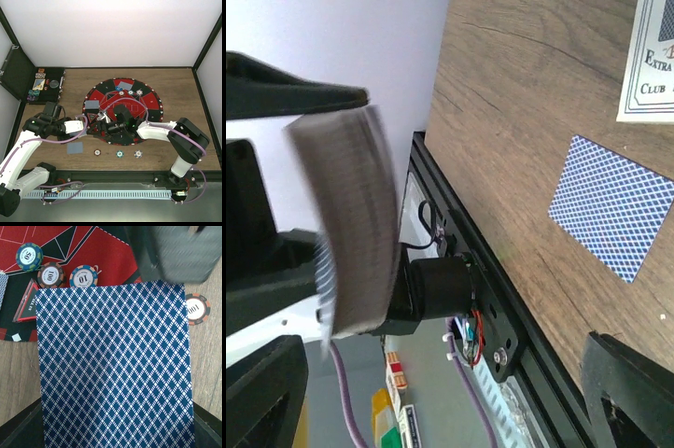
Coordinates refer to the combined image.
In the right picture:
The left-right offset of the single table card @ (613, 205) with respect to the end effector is 101 mm to the right.
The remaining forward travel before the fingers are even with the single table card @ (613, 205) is 130 mm.
